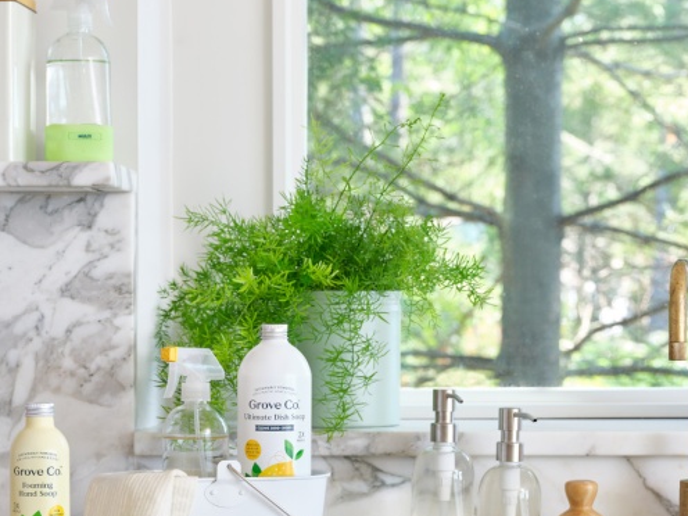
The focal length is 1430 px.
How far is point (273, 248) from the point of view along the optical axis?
6.43ft

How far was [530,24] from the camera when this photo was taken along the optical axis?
2196 millimetres

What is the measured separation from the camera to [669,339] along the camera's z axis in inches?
73.4

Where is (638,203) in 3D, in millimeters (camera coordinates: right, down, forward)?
(450, -84, 2167)

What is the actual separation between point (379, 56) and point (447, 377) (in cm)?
51

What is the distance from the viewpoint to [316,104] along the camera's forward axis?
2222mm

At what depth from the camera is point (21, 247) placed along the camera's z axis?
6.47 feet

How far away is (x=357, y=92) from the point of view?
2.22 m

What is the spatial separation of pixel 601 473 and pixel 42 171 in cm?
85

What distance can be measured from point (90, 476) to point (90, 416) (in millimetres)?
81

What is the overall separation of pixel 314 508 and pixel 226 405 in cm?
34

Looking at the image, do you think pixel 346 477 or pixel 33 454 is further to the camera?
pixel 346 477

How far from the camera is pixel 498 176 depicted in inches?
86.2

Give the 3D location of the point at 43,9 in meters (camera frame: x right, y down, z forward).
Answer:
(-0.40, -0.33, 1.99)

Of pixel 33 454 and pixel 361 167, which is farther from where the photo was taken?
pixel 361 167

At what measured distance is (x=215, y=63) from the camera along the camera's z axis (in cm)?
220

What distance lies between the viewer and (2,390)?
196 cm

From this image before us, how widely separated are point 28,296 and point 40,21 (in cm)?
37

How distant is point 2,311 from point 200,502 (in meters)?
0.47

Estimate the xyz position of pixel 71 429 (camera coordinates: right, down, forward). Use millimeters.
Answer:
(-367, 232, 1952)
